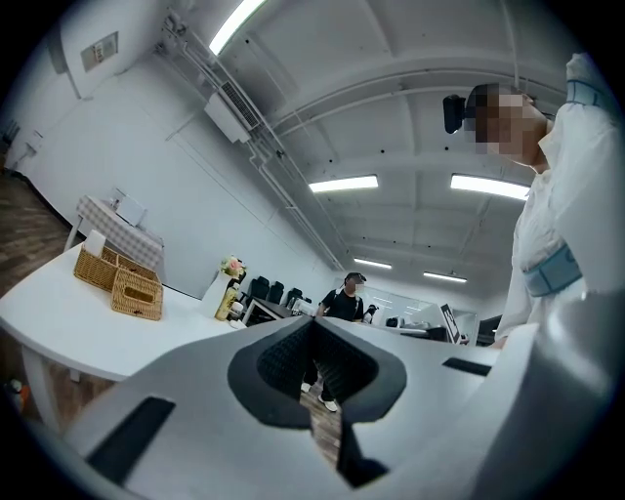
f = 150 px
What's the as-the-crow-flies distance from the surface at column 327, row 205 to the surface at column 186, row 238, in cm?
about 358.0 cm

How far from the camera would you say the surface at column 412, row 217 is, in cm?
about 317.0 cm

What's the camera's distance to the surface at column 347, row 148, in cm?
about 238.2 cm

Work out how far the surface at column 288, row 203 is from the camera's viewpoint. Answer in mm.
about 3283 mm

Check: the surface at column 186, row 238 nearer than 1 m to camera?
no

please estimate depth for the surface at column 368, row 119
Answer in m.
about 1.745 m

